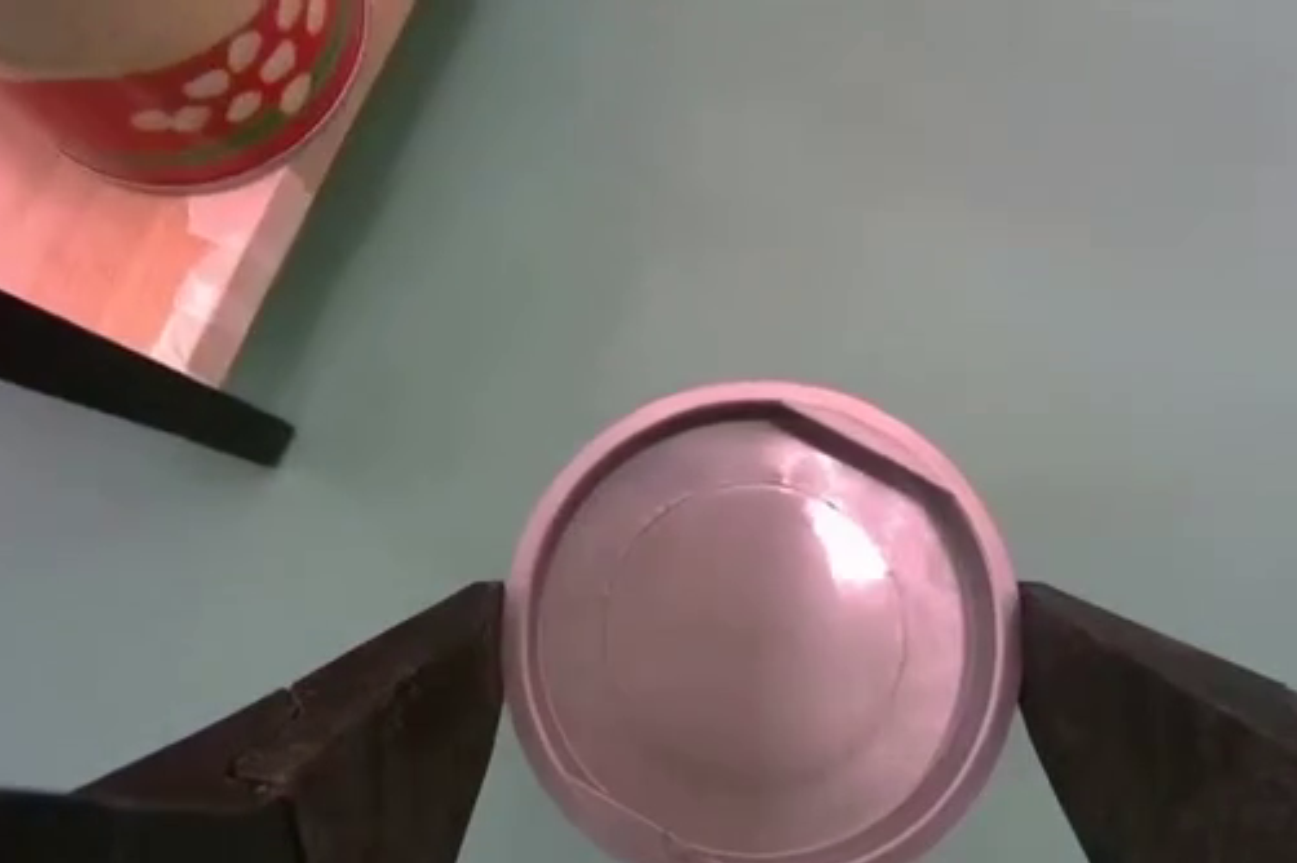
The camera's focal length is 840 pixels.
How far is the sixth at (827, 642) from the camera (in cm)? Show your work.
Real span ≈ 5.8 cm
Endpoints: (505, 642), (1019, 642)
Span in pixels = 1019 - 505 = 514 px
Distance = focal length × real span / span in pixels = 840 × 5.8 / 514 = 9.5 cm
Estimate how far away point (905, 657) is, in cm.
9.3
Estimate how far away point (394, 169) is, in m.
0.20
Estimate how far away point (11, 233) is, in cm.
14.7
